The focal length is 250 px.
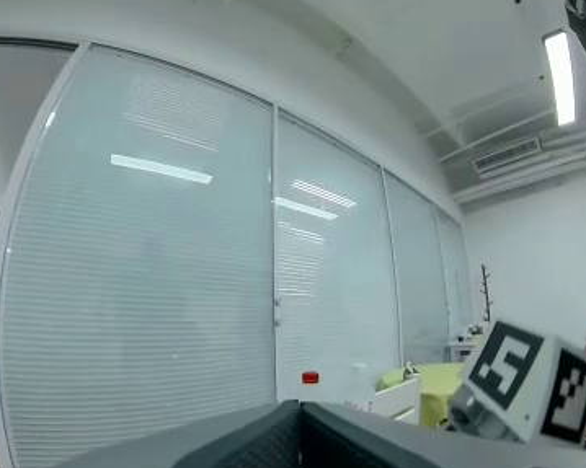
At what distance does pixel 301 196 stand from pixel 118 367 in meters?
1.248

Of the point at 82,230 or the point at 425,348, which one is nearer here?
the point at 82,230

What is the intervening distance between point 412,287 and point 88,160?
234.1 centimetres

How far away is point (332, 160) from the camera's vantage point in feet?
5.795

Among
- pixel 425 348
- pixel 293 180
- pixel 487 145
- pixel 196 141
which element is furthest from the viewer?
pixel 487 145

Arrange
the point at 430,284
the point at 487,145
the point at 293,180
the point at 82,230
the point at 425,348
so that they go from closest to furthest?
the point at 82,230
the point at 293,180
the point at 425,348
the point at 430,284
the point at 487,145

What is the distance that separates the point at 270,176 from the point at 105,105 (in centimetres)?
89.3

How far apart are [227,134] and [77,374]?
4.204ft

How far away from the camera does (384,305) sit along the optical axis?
169.3 centimetres

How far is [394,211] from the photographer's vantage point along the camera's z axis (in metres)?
2.126

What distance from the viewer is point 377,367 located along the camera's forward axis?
1.481 m

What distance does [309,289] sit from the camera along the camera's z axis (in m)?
1.315

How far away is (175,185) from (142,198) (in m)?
0.157

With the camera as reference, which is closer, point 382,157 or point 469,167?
point 382,157

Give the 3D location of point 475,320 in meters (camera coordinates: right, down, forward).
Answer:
(2.651, 1.148, 2.896)

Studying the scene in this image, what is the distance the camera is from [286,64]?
1802 millimetres

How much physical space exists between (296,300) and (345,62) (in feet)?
8.326

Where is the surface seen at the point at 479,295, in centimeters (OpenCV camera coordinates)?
(268.1, 79.3, 294.6)

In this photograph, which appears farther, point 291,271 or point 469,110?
point 469,110

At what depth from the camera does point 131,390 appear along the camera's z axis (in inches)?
27.09

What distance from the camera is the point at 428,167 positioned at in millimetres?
2998

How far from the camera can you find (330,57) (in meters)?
2.264

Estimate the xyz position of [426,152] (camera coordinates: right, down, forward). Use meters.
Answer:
(1.798, -1.164, 3.121)
